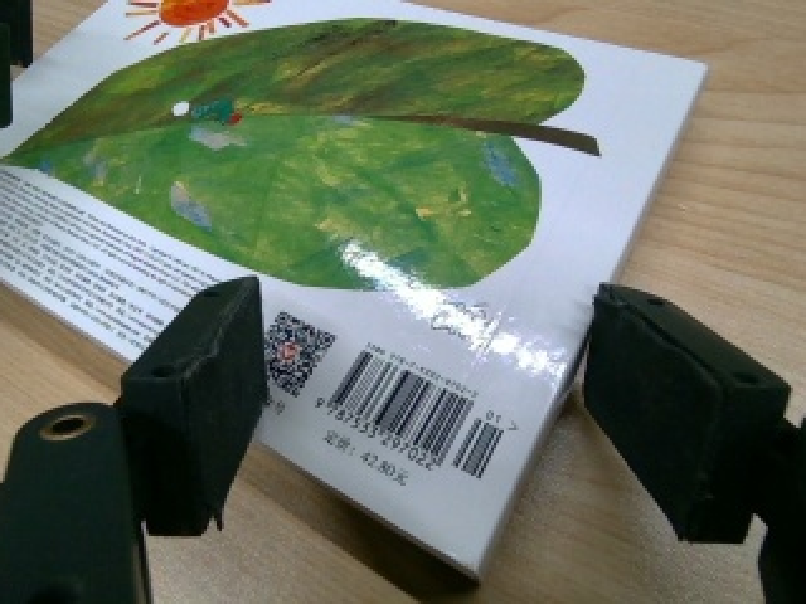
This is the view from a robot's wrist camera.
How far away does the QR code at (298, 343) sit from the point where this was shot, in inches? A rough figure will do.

Maybe 4 in.

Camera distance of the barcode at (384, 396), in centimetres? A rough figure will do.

The depth is 9 cm.

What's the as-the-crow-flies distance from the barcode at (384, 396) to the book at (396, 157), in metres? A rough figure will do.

Straight line: 0.06 m.

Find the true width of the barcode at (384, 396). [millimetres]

10 mm

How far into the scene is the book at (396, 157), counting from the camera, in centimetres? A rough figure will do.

Roughly 12 cm.

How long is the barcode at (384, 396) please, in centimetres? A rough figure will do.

2 cm.

